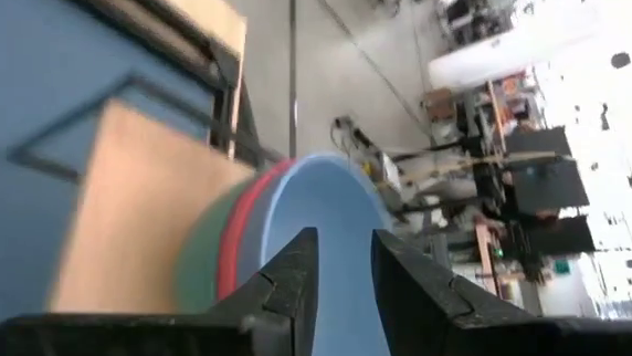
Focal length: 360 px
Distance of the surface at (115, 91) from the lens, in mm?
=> Around 428 mm.
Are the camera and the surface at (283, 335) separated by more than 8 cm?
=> No.
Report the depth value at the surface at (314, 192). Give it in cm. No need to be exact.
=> Around 25 cm.
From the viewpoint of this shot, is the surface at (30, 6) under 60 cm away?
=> Yes.
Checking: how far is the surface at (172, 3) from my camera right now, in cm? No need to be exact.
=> Around 49 cm.
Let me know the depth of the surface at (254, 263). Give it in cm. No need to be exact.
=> Around 17 cm.
